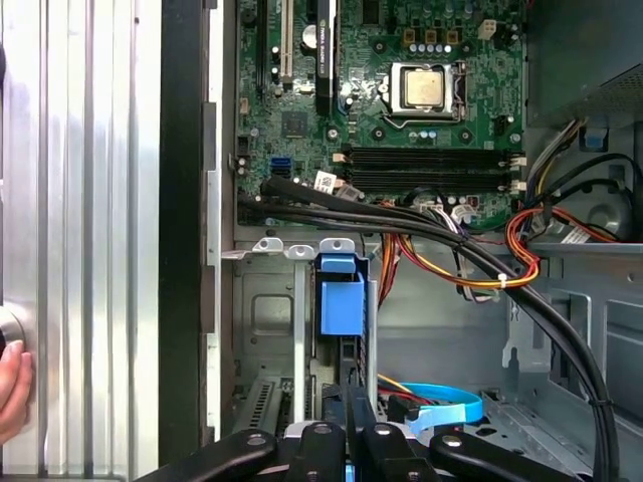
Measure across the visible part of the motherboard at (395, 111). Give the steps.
Actual size ≈ 24.2 cm
Edge pixels: (238, 109), (522, 114)
Size in the image = sqrt((522 - 238)^2 + (114 - 109)^2) = 284 px
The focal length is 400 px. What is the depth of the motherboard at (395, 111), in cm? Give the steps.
Depth = focal length * actual size / size in the image = 400 * 24.2 / 284 = 34.1 cm
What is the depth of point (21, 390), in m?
0.333
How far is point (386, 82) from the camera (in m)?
0.334
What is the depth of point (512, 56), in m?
0.340
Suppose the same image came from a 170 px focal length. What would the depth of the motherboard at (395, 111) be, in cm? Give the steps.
Depth = focal length * actual size / size in the image = 170 * 24.2 / 284 = 14.5 cm
